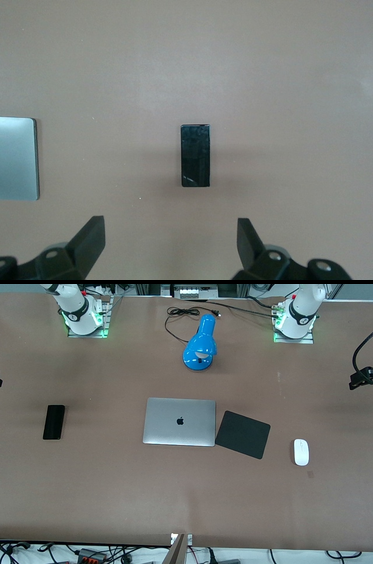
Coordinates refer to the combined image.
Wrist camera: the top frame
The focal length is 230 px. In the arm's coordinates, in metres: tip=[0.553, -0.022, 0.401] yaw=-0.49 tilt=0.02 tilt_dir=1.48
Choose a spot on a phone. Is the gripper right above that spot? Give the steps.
Phone: at (195, 154)
Where the gripper would land: (183, 149)
Gap right in the picture ≈ 0.031 m
Gap up in the picture ≈ -0.015 m
Picture right, in the arm's axes = (cos(yaw), sin(yaw)) = (cos(-0.49), sin(-0.49)) = (0.882, -0.471)
Picture up, in the arm's axes = (-sin(yaw), cos(yaw)) = (0.471, 0.882)
Move = gap right * picture right + gap up * picture up = 0.031 * (0.882, -0.471) + (-0.015) * (0.471, 0.882) = (0.020, -0.028) m
New position = tip + move = (0.553, -0.022) + (0.020, -0.028) = (0.573, -0.050) m
Distance to move = sqrt(0.020^2 + (-0.028)^2) = 0.034 m
Lined up (within 0.02 m)? 0.034 >= 0.02, so no
